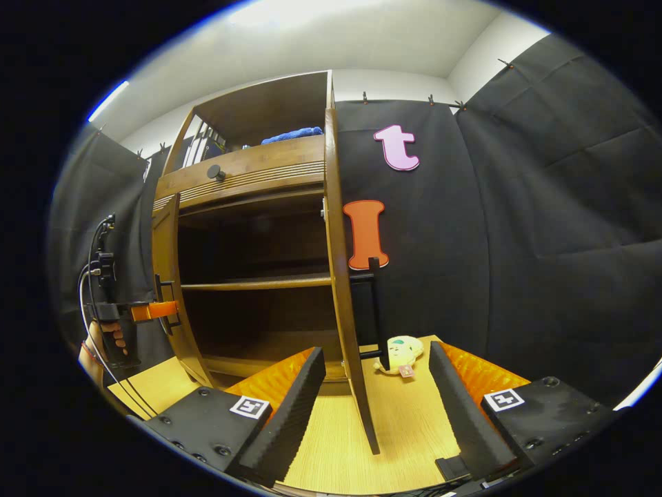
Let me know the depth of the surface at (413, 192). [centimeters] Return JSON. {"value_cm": 90.9}
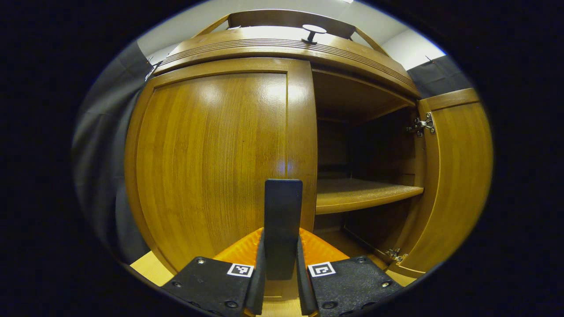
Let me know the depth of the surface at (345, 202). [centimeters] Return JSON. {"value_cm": 16.8}
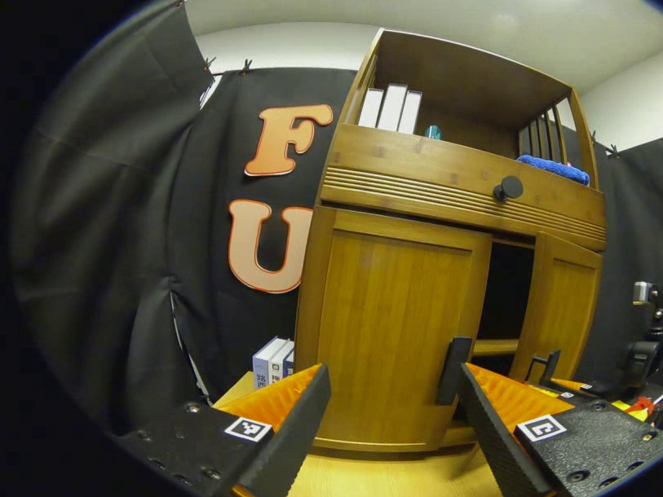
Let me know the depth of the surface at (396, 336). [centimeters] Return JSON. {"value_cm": 35.1}
